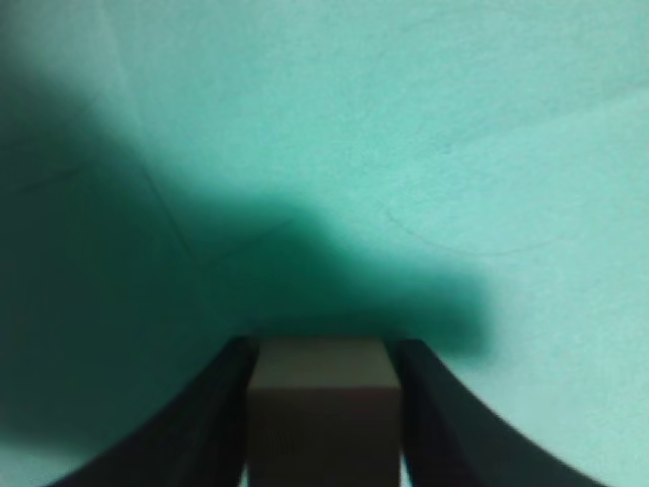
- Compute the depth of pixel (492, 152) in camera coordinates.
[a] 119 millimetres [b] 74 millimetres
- [a]
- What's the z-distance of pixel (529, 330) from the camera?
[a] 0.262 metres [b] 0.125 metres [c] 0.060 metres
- [b]
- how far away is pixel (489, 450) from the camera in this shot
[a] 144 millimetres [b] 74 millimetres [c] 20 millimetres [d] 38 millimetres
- [b]
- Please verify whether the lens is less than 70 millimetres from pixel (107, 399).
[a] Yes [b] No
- [b]
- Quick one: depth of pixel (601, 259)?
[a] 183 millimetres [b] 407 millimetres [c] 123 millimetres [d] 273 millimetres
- [c]
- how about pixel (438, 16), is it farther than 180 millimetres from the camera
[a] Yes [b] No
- [b]
